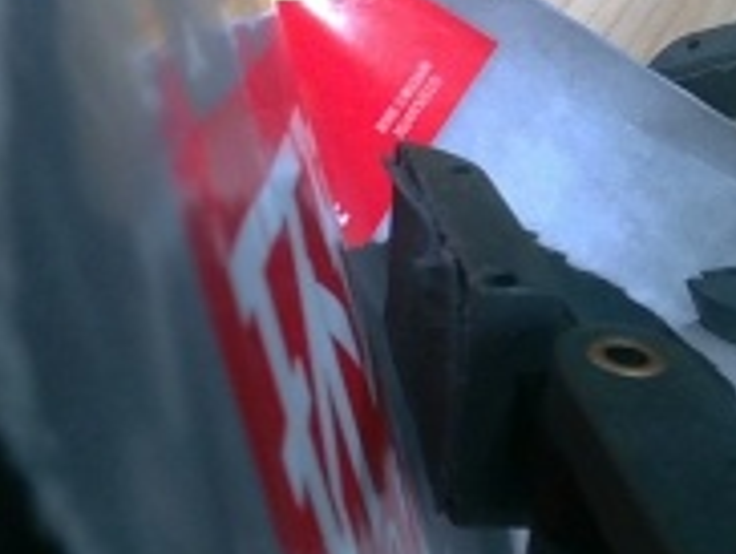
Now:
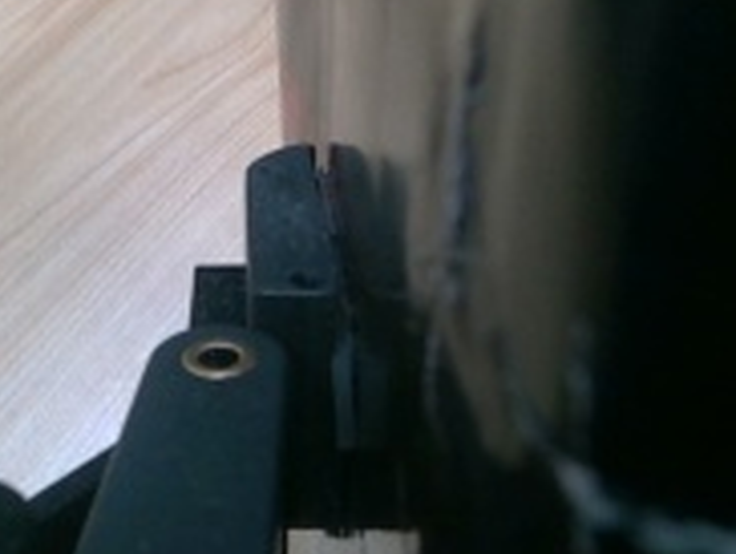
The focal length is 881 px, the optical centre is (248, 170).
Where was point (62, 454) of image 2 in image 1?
hidden
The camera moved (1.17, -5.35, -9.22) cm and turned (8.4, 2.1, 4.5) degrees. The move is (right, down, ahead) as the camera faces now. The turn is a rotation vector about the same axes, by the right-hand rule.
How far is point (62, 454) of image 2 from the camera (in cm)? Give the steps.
Same point in image 1: hidden, so can't triangulate
Estimated depth ≈ 25.8 cm
